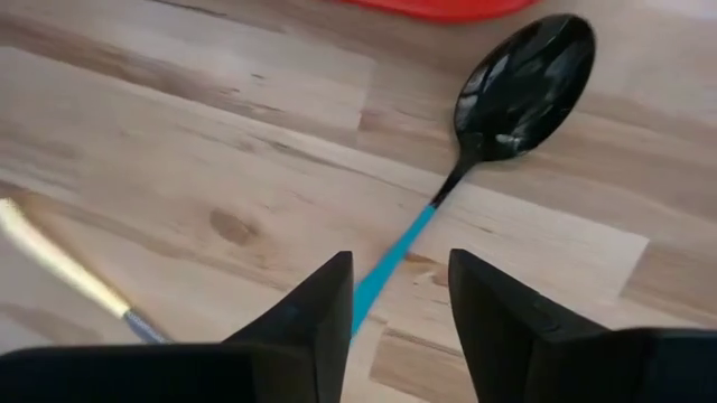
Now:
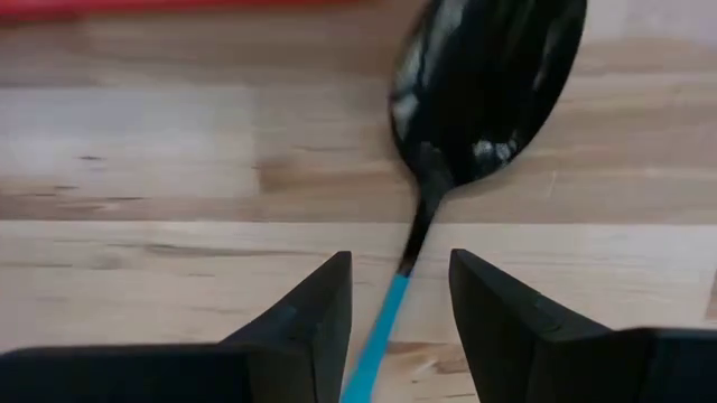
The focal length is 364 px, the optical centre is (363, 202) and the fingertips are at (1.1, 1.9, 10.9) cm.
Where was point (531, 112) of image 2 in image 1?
[545, 126]
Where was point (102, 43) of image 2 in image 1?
[293, 8]
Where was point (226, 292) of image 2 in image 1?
[312, 187]
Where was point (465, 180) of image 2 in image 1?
[490, 159]
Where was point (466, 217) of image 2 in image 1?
[484, 184]
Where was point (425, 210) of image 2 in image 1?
[459, 171]
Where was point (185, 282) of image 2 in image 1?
[288, 173]
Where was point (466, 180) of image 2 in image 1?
[490, 159]
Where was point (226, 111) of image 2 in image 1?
[354, 73]
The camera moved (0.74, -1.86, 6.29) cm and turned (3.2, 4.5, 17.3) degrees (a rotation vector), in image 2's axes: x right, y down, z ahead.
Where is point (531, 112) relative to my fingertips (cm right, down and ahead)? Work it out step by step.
Same point in image 1: (545, 126)
Lens distortion: small
Corrected for the turn = (545, 126) rotated by (-3.2, -4.5, -17.3) degrees = (483, 105)
Shift in x = 483 - 531 = -48 px
Pixels from centre = 483 - 363 = 120 px
Depth = (focal length * move right - pixels from centre * move ahead) / shift = (364 * 0.74 - 120 * 6.29) / (-48) = (269.36 - 754.8) / (-48) = -485.44 / (-48) = 10.1 cm
Right of the camera = (x - centre x) * depth / focal length = (531 - 363) * 10.1 / 364 = 4.7 cm
Down from the camera = (y - centre y) * depth / focal length = (112 - 202) * 10.1 / 364 = -2.5 cm
Offset = (right, down, depth) - fingertips = (4.7, -2.5, 10.1) - (1.1, 1.9, 10.9) = (3.6, -4.4, -0.8) cm
Between the fingers? no
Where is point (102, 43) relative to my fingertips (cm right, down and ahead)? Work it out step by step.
Same point in image 1: (293, 8)
Lens distortion: small
Corrected for the turn = (293, 8) rotated by (-3.2, -4.5, -17.3) degrees = (214, 62)
Shift in x = 214 - 102 = 112 px
Pixels from centre = 214 - 363 = -149 px
Depth = (focal length * move right - pixels from centre * move ahead) / shift = (364 * 0.74 - (-149) * 6.29) / 112 = (269.36 - (-937.21)) / 112 = 1206.57 / 112 = 10.8 cm
Right of the camera ≈ -7.9 cm
Down from the camera ≈ -4.8 cm
Offset = (right, down, depth) - fingertips = (-7.9, -4.8, 10.8) - (1.1, 1.9, 10.9) = (-9.0, -6.7, -0.1) cm
Between the fingers? no
